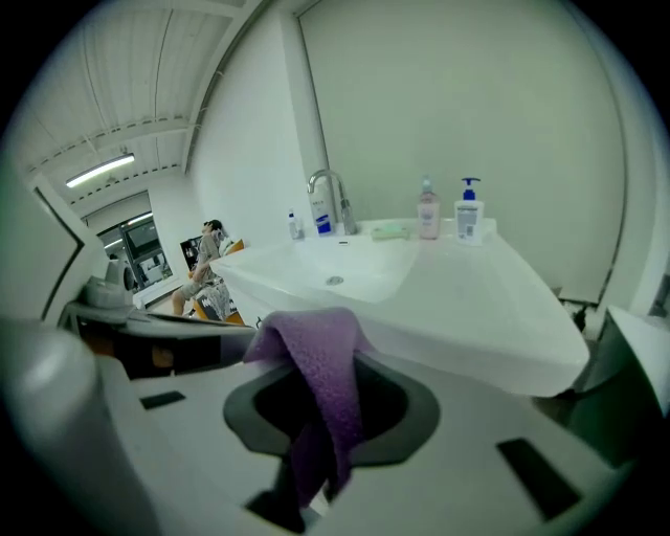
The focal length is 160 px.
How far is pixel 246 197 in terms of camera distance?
3.770 feet

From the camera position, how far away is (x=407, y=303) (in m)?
0.16

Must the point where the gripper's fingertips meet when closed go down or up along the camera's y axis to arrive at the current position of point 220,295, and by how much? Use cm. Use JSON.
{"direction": "down", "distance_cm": 12.5}

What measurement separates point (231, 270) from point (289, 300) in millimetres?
287

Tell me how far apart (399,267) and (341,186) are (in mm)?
359

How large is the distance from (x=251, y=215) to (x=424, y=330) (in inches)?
55.89

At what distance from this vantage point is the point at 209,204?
1.88 meters

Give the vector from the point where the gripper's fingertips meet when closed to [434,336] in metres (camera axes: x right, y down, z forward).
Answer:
(0.086, 0.000, 0.003)

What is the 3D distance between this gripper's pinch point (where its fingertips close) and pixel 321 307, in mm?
77

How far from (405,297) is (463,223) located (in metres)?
0.32

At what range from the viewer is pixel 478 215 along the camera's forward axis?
28.9 centimetres

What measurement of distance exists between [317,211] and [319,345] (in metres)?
0.62

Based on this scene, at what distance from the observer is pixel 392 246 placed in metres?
0.47

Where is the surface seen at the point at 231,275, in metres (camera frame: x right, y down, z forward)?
(-0.294, 0.017, 0.399)

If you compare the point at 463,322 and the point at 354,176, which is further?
the point at 354,176

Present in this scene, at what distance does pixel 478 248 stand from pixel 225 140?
1977 mm

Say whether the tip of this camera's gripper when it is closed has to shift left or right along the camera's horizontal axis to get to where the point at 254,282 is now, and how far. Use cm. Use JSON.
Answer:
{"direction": "left", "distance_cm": 15.5}

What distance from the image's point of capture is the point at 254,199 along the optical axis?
1080mm

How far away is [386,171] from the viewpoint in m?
0.66

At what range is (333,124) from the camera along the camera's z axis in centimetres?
67.9

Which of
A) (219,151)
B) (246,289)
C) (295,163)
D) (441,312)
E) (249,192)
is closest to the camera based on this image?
(441,312)

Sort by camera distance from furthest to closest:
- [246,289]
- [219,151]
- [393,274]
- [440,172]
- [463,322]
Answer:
1. [219,151]
2. [440,172]
3. [393,274]
4. [246,289]
5. [463,322]

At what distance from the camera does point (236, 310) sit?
1.01 metres

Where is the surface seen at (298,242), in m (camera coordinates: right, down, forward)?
(-0.184, -0.136, 0.761)

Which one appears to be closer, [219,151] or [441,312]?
[441,312]

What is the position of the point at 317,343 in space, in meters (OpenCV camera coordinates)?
(-0.011, 0.043, 0.087)
